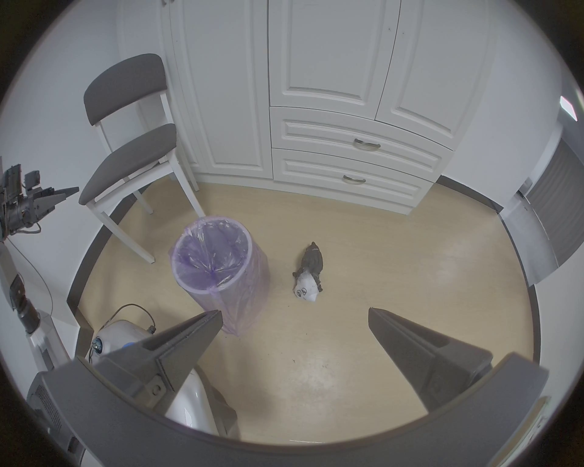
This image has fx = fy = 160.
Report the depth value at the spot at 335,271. About 0.614m from the camera.
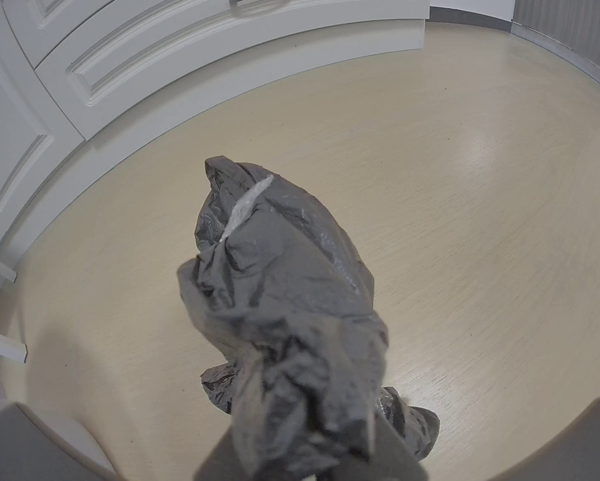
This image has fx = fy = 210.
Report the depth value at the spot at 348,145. About 0.211m from the camera.
